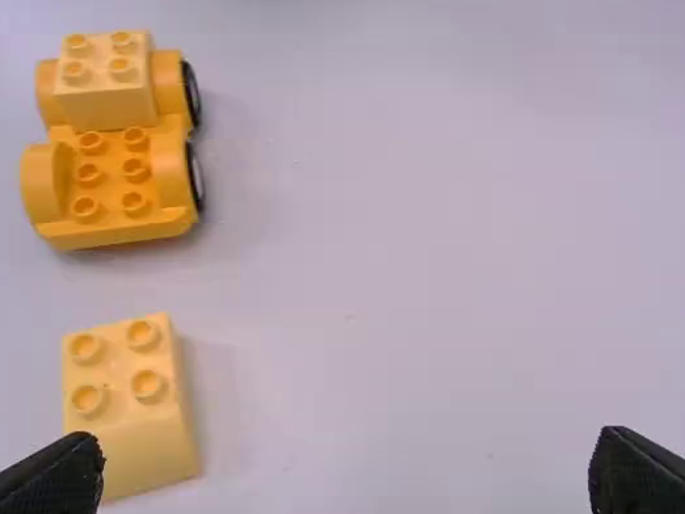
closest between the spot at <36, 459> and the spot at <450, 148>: The spot at <36, 459>.
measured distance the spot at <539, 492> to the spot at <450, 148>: 14.5 centimetres.
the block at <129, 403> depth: 14.4 centimetres.
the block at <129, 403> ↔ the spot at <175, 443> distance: 1.7 centimetres.
